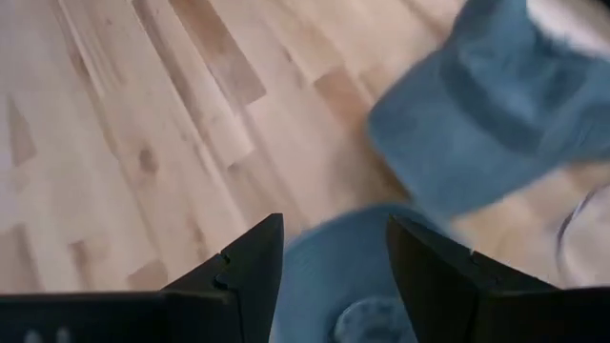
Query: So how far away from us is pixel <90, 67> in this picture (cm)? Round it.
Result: 39cm
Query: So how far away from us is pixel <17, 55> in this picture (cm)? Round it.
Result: 42cm
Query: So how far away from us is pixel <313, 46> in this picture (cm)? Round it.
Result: 34cm
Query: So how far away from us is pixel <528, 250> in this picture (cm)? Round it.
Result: 25cm
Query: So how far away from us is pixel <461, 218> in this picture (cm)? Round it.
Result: 27cm
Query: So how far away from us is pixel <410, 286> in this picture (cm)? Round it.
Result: 9cm
